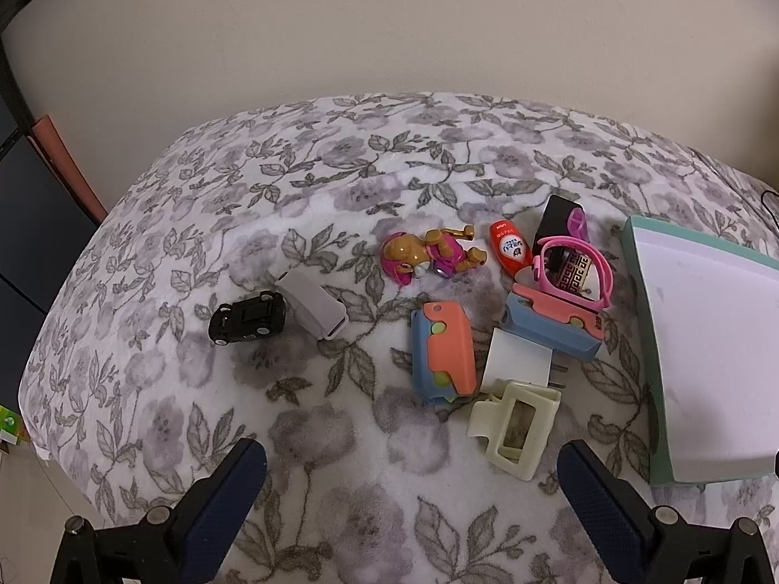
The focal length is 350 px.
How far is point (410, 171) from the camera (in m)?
0.34
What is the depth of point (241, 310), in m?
0.26
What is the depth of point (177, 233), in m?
0.36
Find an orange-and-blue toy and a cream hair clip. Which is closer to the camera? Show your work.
Orange-and-blue toy: at (444, 352), depth ≈ 22.6 cm
Cream hair clip: at (515, 429), depth ≈ 20.3 cm
Compare the depths: 20.3 < 22.6
Answer: cream hair clip
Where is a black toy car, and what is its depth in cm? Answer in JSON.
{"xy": [248, 316], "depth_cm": 25.1}
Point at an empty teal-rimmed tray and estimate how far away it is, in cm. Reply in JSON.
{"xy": [643, 316], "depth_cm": 22.5}
